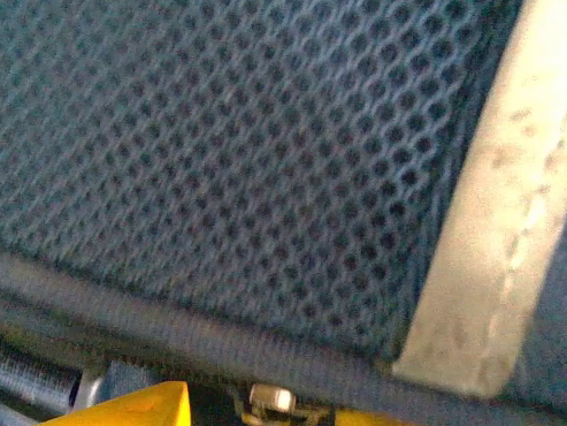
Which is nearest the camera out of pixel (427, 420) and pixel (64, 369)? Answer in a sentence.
Pixel (427, 420) is closer to the camera.
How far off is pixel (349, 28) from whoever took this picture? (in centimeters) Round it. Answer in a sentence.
I'd estimate 7 centimetres.
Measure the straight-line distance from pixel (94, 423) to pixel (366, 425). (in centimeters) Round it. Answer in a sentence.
My estimate is 4 centimetres.
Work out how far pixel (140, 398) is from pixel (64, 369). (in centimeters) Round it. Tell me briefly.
Approximately 5 centimetres.
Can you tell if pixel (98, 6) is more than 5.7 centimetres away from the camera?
Yes.
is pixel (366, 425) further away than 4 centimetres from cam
Yes.
